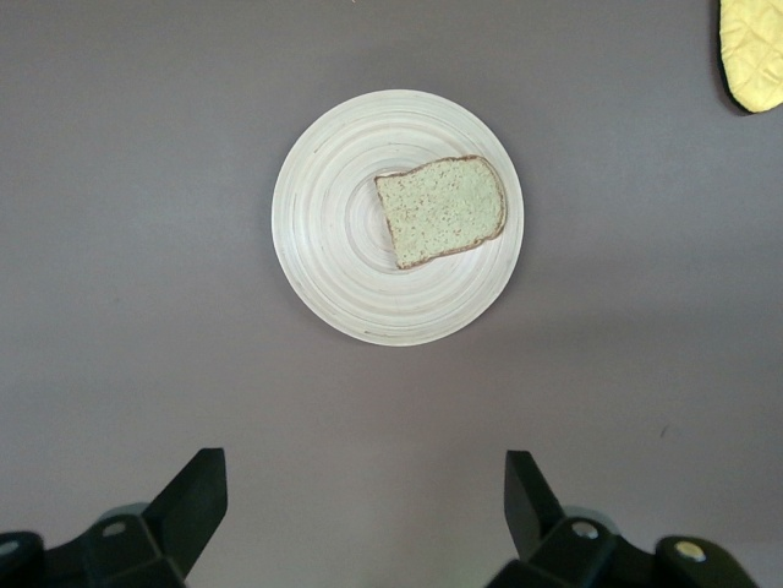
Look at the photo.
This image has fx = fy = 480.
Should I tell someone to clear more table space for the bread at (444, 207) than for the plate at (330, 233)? No.
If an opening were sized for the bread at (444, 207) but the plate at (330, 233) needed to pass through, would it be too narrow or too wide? Too narrow.
